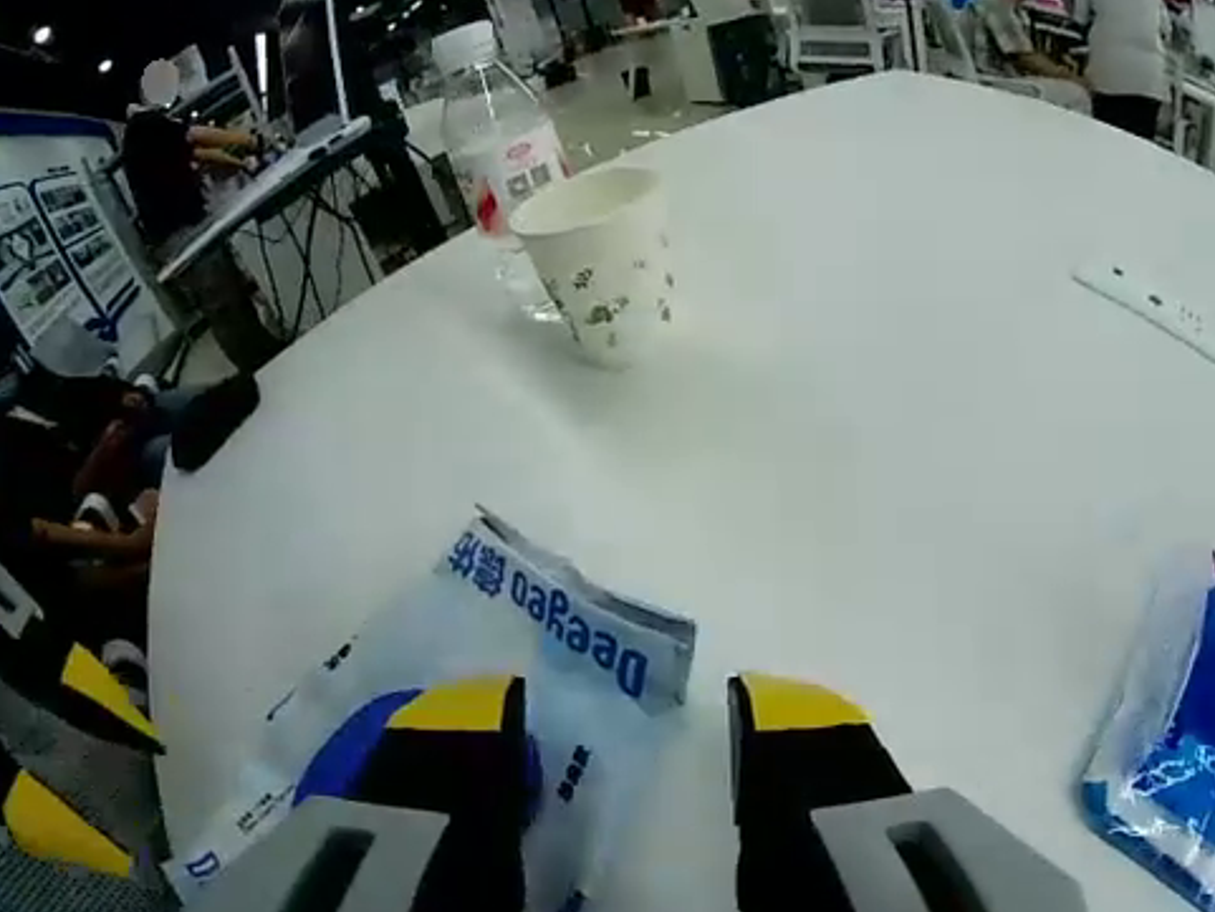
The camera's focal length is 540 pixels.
Question: If this image were a map with north pointing up, which of the blue plastic wipes pack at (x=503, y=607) or the paper cup would lie further north?
(1) the blue plastic wipes pack
(2) the paper cup
Answer: (2)

Question: If objects in the photo were listed from top to bottom, which of the paper cup or the blue plastic wipes pack would come earlier?
(1) the blue plastic wipes pack
(2) the paper cup
Answer: (2)

